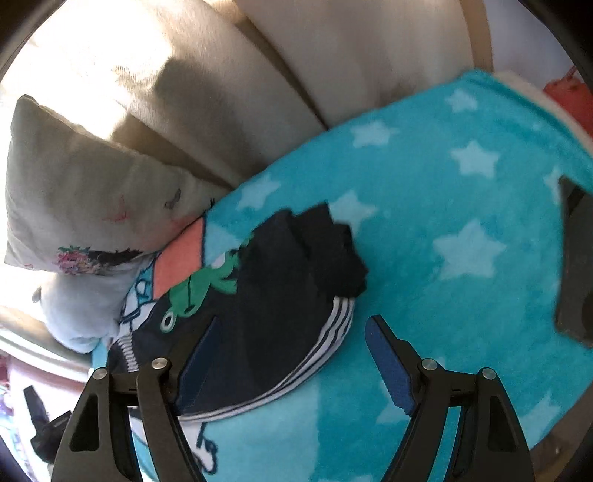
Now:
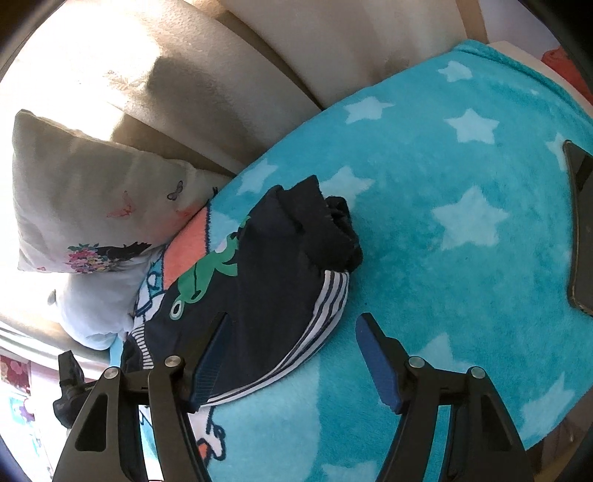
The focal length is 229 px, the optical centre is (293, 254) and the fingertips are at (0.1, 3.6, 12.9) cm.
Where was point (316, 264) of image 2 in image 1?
[324, 289]
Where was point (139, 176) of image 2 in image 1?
[138, 181]
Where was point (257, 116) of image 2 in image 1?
[263, 131]
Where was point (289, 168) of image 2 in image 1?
[293, 188]
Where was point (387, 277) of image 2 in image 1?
[388, 304]
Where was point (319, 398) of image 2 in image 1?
[318, 416]
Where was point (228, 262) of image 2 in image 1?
[225, 279]
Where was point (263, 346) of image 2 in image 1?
[263, 365]
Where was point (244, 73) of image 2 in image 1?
[255, 86]
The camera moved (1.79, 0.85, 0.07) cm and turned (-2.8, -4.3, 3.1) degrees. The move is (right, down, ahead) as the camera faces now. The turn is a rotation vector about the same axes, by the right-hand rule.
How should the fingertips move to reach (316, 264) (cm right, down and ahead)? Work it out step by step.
Match in image 1: (324, 289)
Lens distortion: small
Corrected for the turn = (324, 289) rotated by (2.8, 4.3, -3.1) degrees = (343, 276)
Disparity in x = 343 - 316 = 27 px
Pixels from centre = 343 - 293 = 50 px
Depth = (focal length · move right - pixels from centre · move ahead) / disparity = (229 · 1.79 - 50 · 0.07) / 27 = (409.91 - 3.5) / 27 = 406.41 / 27 = 15.1 cm
Right of the camera = (x - centre x) · depth / focal length = (316 - 293) · 15.1 / 229 = 1.5 cm
Down from the camera = (y - centre y) · depth / focal length = (264 - 254) · 15.1 / 229 = 0.7 cm
Offset = (right, down, depth) - fingertips = (1.5, 0.7, 15.1) - (0.1, 3.6, 12.9) = (1.4, -2.9, 2.2) cm
Between the fingers? no
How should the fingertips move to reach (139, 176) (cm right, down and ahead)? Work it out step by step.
Match in image 1: (138, 181)
Lens distortion: too large to triangulate
Estimated depth ≈ 21.9 cm
Right of the camera ≈ -18.6 cm
Down from the camera ≈ -9.4 cm
Offset = (right, down, depth) - fingertips = (-18.6, -9.4, 21.9) - (0.1, 3.6, 12.9) = (-18.7, -13.0, 9.0) cm
Between the fingers? no
